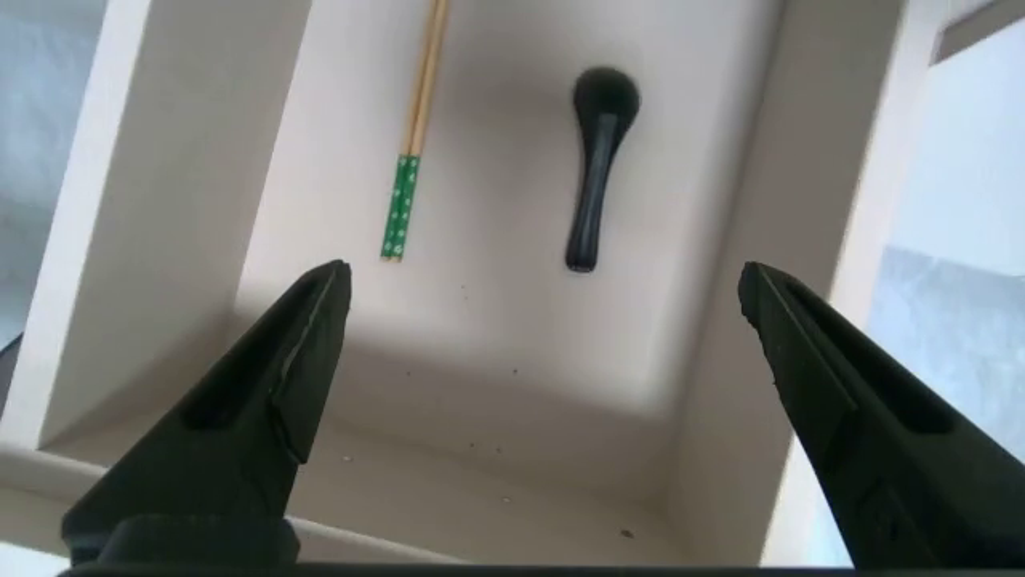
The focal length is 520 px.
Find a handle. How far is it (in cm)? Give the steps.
Location: (582, 250)
Edges: (579, 271), (603, 115)
Size in the image = √((603 − 579)² + (271 − 115)²) = 158 px
Real size ≈ 11.1 cm
Distance = focal length × real size / size in the image = 520 × 11.1 / 158 = 36.5 cm
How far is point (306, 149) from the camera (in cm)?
38.9
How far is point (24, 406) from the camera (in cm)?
23.7
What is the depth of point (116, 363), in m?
0.275
